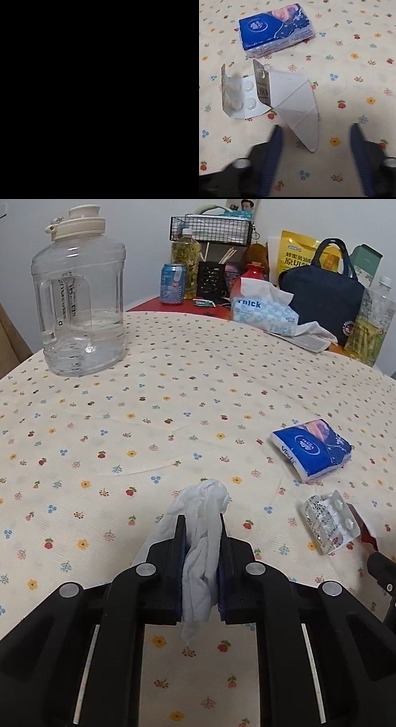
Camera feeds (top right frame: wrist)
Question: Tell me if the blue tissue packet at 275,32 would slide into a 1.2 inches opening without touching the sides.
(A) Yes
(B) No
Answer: B

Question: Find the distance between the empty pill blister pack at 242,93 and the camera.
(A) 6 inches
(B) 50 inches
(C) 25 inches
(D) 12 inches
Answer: A

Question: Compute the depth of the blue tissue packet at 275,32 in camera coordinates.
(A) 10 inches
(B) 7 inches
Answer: B

